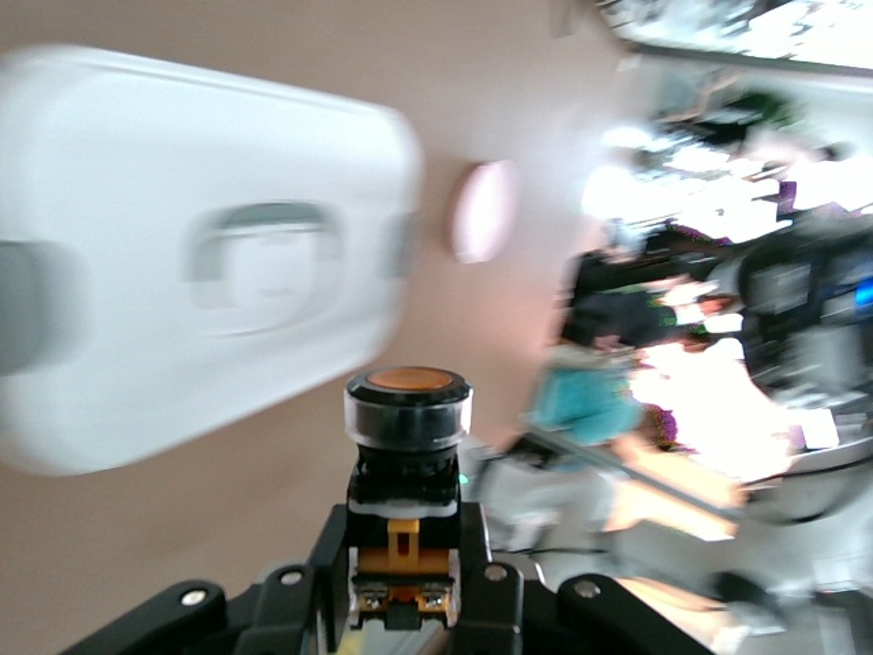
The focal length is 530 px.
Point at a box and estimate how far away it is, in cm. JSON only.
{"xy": [152, 315], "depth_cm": 31.2}
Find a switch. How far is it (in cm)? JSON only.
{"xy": [407, 450], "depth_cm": 13.4}
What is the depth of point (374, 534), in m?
0.14
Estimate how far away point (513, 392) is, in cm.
155.5
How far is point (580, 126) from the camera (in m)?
1.30
